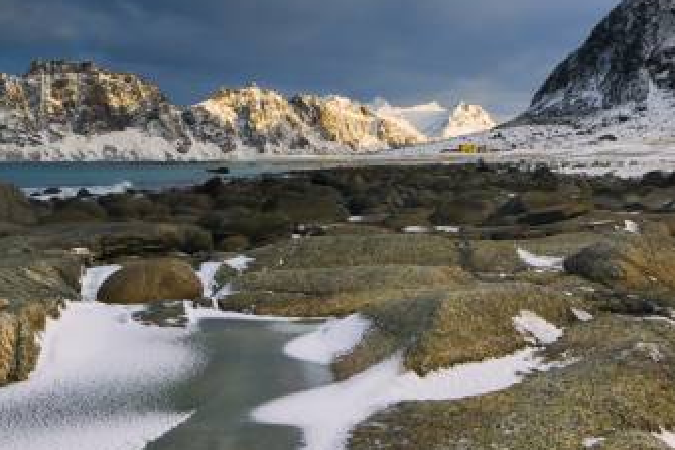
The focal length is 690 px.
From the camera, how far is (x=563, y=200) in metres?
23.7

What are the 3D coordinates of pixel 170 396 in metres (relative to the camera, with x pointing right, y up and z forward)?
(-1.88, -1.92, 7.39)

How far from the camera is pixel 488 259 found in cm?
1436

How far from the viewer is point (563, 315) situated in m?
9.38

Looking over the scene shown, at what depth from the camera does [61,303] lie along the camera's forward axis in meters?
9.84

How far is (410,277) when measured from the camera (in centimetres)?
1222

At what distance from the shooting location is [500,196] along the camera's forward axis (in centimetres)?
3088

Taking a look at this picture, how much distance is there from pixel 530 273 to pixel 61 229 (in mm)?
12681

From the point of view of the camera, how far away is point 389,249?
14730 millimetres

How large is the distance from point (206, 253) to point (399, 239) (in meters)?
5.71

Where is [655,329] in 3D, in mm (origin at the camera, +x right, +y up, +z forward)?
(3508, -1265, 8526)

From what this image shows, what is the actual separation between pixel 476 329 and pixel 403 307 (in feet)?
3.95

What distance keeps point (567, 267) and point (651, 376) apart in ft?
19.4

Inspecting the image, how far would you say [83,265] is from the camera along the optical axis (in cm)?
1455

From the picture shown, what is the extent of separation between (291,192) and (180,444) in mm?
24224

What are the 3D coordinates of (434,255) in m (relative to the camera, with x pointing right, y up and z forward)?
(1.81, -0.70, 14.52)

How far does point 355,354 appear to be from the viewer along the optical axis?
27.9 ft

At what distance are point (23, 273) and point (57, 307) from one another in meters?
1.21

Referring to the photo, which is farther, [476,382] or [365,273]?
[365,273]
